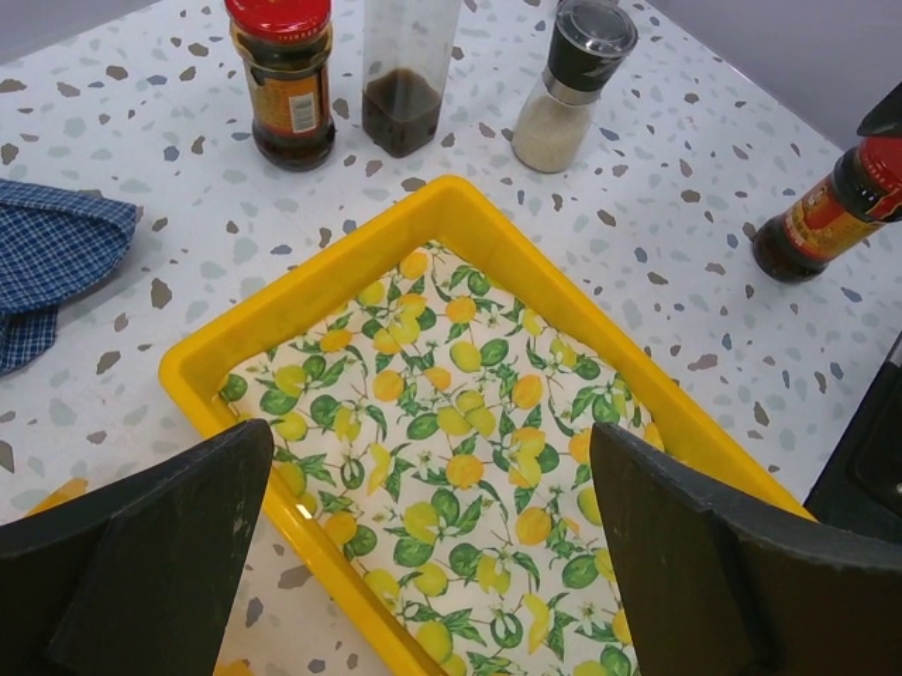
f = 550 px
gap between jaw tips and the red-lidded jar at (x=856, y=200)?
a. 9.6 inches b. 16.6 inches
b.
For this image, determine the depth of the divided yellow tray at (x=448, y=211).
a. 16.3 inches b. 8.0 inches
a.
Determine whether the gripper is lined up with the divided yellow tray at (x=448, y=211) to a tolerance of 1.9 inches.
a. Yes b. No
b.
